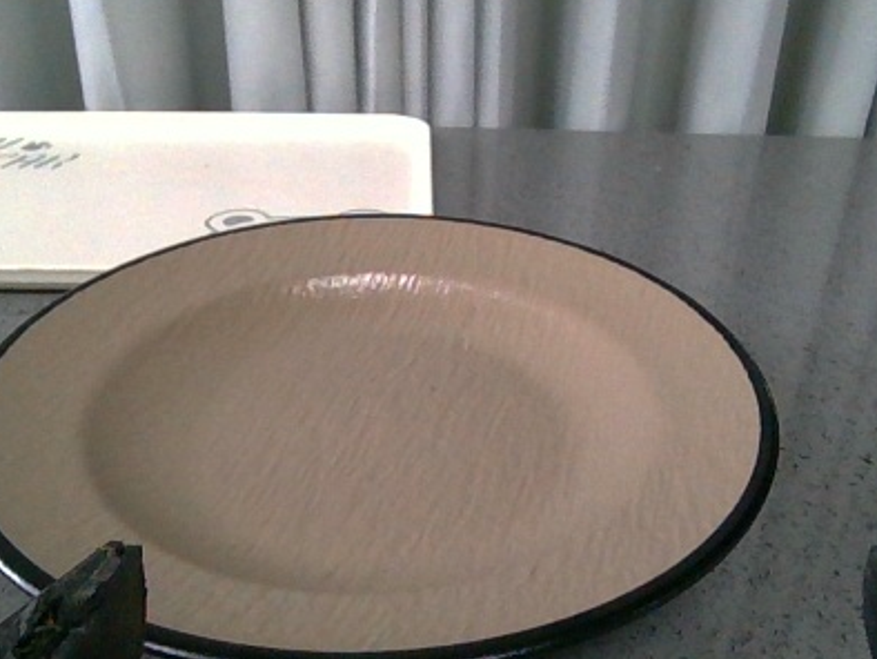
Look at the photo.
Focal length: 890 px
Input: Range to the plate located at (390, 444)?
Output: approx. 11.0 inches
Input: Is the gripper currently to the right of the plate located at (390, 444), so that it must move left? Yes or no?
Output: yes
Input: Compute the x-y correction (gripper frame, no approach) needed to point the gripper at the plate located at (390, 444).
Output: left: 0.6 inches and down: 3.5 inches
